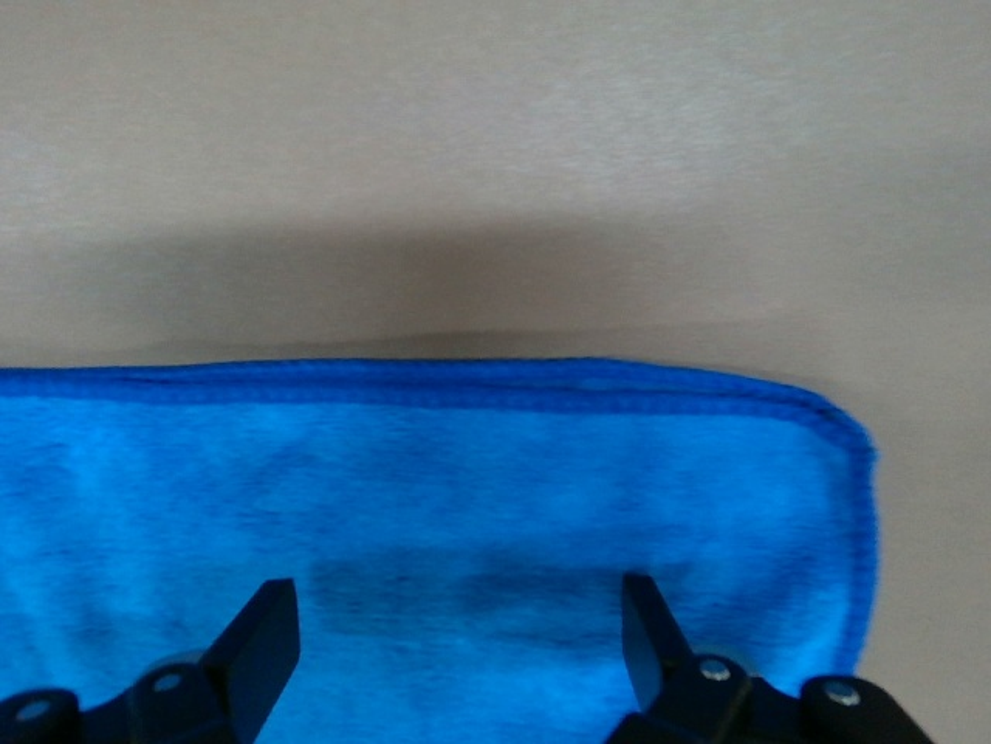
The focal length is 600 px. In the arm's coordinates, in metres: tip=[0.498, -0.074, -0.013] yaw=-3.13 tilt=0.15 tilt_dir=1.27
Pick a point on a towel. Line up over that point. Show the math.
Towel: at (456, 512)
Spot straight below the gripper: (459, 592)
Gap right in the image ≈ 0.000 m
Gap up in the image ≈ 0.028 m
Image right, in the arm's axes = (cos(yaw), sin(yaw)) = (cos(-3.13), sin(-3.13)) = (-1.000, -0.012)
Image up, in the arm's axes = (-sin(yaw), cos(yaw)) = (0.012, -1.000)
Move = gap right * image right + gap up * image up = 0.000 * (-1.000, -0.012) + 0.028 * (0.012, -1.000) = (0.000, -0.028) m
Target = tip + move = (0.498, -0.074) + (0.000, -0.028) = (0.498, -0.102) m
Distance to move = sqrt(0.000^2 + (-0.028)^2) = 0.028 m
Lined up already (within 0.02 m)? 0.028 >= 0.02, so no
